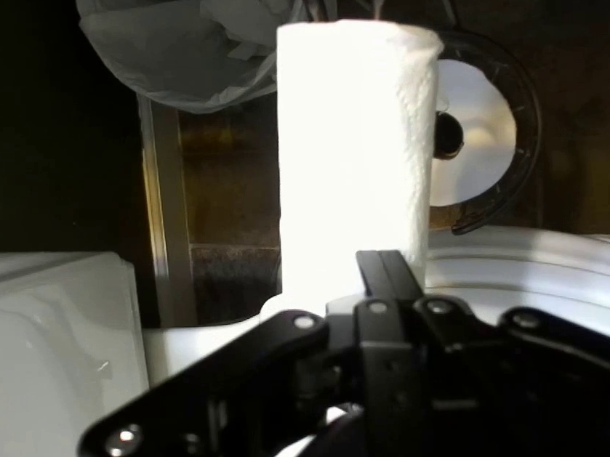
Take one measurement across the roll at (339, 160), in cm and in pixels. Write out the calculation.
Real size ≈ 5.1 cm
Edges: (278, 160), (431, 160)
Size in the image = 431 - 278 = 153 px
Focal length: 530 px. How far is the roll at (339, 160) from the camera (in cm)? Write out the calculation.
Distance = focal length × real size / size in the image = 530 × 5.1 / 153 = 17.7 cm
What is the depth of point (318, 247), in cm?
18.0
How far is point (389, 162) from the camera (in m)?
0.171
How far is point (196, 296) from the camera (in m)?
0.930
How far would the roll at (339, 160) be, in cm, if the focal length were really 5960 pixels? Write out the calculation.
Distance = focal length × real size / size in the image = 5960 × 5.1 / 153 = 198.7 cm
